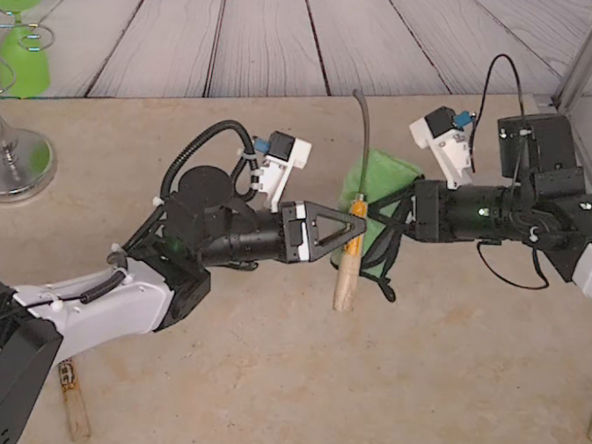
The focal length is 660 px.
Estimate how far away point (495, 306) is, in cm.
96.8
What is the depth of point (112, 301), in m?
0.58
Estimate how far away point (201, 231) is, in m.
0.68
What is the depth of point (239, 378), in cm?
90.1
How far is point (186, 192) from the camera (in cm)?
66.8
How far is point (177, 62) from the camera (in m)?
1.21
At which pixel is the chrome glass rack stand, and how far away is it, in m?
(16, 167), 1.135 m
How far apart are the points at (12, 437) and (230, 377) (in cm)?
44.8
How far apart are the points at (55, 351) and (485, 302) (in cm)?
70.9
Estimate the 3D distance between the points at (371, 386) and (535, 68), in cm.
69.1
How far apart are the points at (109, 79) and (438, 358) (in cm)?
73.2
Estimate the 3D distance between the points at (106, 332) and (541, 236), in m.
0.39
